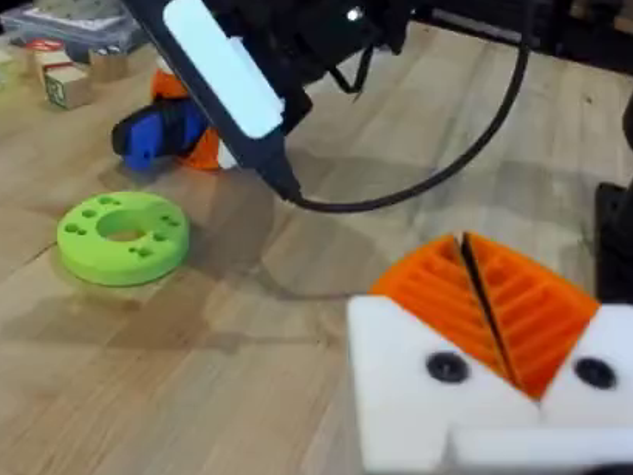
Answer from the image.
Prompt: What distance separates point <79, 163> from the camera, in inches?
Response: I'd say 19.3 in.

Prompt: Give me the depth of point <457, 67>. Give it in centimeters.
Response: About 79.0 cm.

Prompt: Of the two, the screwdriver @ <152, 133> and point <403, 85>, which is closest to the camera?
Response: The screwdriver @ <152, 133> is nearer the lens.

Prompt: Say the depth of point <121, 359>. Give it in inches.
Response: Somewhere near 13.3 in.

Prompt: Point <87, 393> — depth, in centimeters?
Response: Point <87, 393> sits about 31.7 cm away.

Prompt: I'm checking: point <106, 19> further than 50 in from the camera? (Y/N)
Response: N

